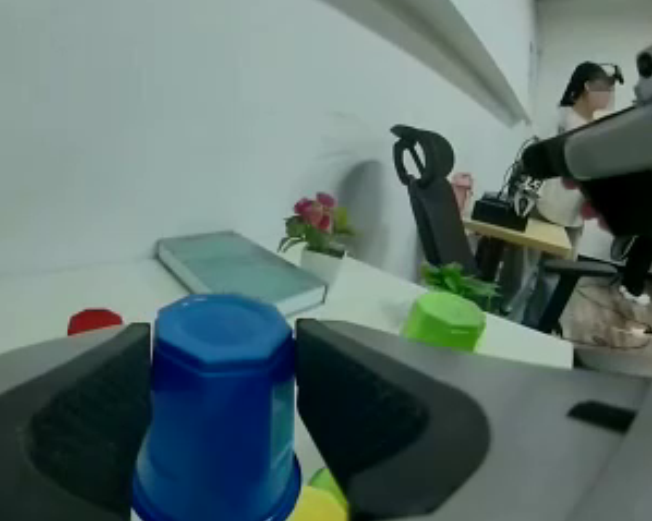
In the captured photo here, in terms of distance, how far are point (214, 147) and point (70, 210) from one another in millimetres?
277

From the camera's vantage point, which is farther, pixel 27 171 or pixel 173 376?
pixel 27 171

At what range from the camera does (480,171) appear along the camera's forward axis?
7.980ft

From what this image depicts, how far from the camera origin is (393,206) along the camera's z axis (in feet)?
4.174

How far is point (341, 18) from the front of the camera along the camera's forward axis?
69.9 cm

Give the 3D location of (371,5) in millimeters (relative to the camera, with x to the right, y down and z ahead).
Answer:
(177, -704, 785)

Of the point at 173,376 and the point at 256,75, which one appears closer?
the point at 173,376

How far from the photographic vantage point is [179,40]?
0.406 meters

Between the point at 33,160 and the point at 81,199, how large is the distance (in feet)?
0.308

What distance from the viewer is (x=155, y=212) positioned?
50.1 cm

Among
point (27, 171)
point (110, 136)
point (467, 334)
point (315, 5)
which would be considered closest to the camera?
point (467, 334)

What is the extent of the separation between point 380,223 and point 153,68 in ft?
3.142

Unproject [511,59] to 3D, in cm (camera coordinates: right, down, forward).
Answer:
(135.2, -124.2, 196.9)

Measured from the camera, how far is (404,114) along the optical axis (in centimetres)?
112.6

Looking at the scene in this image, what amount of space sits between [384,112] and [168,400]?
1070mm

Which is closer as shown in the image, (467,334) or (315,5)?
(467,334)

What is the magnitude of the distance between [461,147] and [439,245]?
1.368m

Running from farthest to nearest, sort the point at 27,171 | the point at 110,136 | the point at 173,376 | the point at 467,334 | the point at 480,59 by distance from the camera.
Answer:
the point at 480,59 > the point at 110,136 > the point at 27,171 > the point at 467,334 > the point at 173,376

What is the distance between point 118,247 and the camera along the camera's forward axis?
47.0cm

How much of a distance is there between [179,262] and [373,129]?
2.457 ft

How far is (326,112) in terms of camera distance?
767 mm

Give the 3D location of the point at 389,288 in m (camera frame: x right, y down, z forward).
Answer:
(0.113, 0.052, 0.625)

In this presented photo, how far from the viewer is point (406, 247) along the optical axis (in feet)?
5.026
